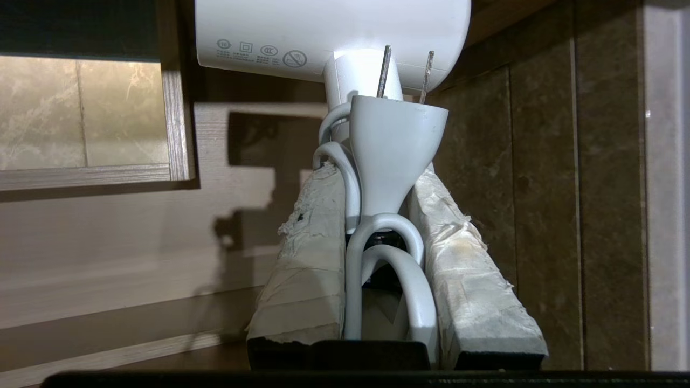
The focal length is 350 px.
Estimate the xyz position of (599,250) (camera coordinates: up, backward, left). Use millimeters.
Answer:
(-54, -328, -241)

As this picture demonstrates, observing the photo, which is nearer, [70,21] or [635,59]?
[635,59]

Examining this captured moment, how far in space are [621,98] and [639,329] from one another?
0.20m

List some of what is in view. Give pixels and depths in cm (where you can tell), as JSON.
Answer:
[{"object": "marble wall", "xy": [539, 188], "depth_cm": 38.6}, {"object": "white hair dryer", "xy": [324, 33]}, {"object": "looped cord", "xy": [387, 254]}]

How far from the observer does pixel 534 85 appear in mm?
380

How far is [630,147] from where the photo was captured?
0.970 ft

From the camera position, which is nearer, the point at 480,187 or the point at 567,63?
the point at 567,63

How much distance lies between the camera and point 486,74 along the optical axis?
17.54 inches

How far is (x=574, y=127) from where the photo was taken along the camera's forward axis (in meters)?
0.34

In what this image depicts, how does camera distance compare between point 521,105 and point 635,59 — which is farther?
point 521,105

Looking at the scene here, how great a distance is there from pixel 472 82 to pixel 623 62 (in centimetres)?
19.1

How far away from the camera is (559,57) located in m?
0.35

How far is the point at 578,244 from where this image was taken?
0.35 m

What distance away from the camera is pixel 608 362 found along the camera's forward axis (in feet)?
1.07

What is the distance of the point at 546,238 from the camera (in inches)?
15.04

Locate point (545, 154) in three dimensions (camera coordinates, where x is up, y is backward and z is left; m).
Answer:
(0.042, -0.375, -0.215)

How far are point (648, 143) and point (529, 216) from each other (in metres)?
0.14

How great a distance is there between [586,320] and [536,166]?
167mm
